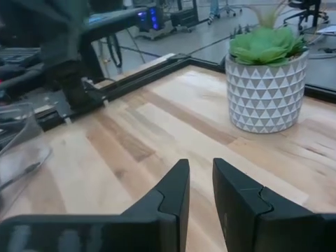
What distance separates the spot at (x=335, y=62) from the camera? 93.3 inches
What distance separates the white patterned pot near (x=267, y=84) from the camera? 13.4 inches
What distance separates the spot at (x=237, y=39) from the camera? 14.2 inches
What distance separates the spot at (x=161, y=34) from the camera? 191.5 inches
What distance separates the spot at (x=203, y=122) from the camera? 18.5 inches
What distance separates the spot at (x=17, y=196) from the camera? 16.0 inches
